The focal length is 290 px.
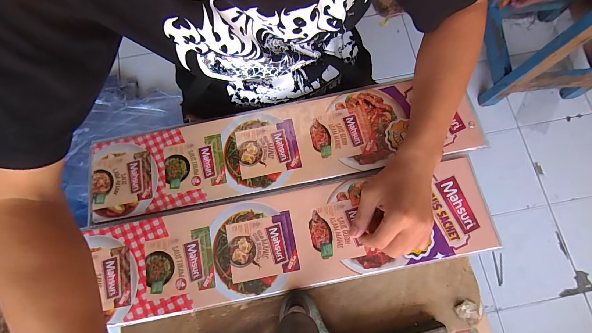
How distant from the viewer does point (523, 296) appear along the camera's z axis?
1087 millimetres

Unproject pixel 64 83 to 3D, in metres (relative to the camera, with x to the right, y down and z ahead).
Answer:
(-0.210, -0.075, 0.265)

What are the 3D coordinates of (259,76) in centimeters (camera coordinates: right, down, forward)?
(-5.5, -13.4, 43.4)

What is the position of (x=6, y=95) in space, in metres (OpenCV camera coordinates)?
(-0.237, -0.058, 0.239)

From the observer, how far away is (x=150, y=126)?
116.7 cm

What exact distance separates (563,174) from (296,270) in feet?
4.550

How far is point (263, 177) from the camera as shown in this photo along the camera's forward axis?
0.428 metres

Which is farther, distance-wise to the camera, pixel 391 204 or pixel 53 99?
pixel 391 204

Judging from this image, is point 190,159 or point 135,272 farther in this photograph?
point 190,159

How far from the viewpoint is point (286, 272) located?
385mm

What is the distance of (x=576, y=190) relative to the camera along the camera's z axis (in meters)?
1.195

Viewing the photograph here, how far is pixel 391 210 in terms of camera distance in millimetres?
342

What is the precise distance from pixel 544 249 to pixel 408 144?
1167mm

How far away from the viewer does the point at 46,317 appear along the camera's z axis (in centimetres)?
25.4

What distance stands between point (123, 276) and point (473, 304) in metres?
0.465

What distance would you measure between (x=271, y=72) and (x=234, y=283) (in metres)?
0.300

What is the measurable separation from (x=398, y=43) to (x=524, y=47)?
69.5cm

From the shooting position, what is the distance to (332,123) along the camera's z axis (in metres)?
0.447

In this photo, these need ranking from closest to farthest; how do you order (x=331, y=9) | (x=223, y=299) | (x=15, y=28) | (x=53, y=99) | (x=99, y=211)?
(x=15, y=28)
(x=53, y=99)
(x=331, y=9)
(x=223, y=299)
(x=99, y=211)

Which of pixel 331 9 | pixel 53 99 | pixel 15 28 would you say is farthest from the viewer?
pixel 331 9

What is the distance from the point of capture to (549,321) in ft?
3.854

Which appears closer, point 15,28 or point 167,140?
point 15,28

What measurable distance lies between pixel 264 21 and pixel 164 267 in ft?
1.099
